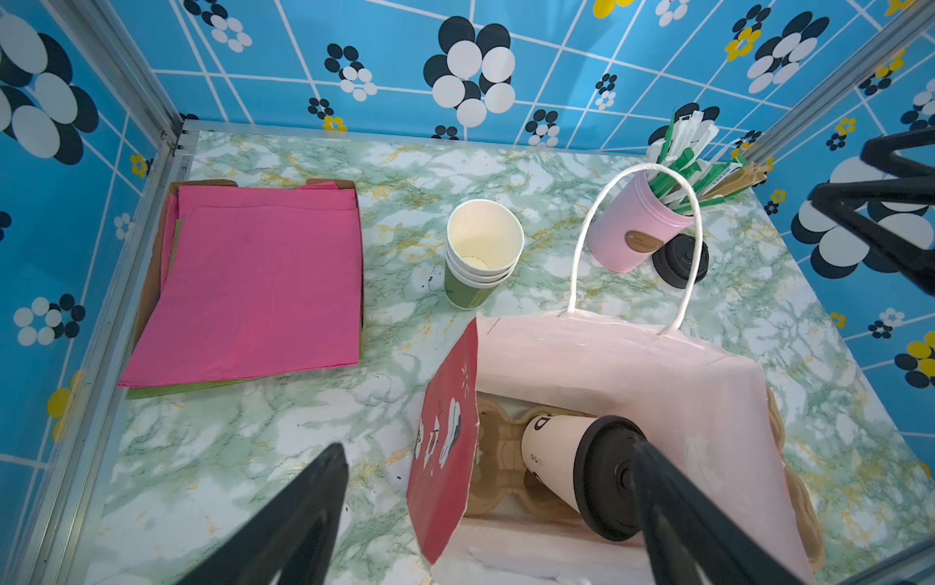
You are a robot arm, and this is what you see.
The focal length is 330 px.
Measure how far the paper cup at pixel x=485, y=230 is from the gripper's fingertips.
315 millimetres
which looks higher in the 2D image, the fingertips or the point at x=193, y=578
the fingertips
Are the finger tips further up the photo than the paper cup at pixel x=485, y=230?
no
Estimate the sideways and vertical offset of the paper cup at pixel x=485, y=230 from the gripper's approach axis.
right: 4 millimetres, down: 45 millimetres
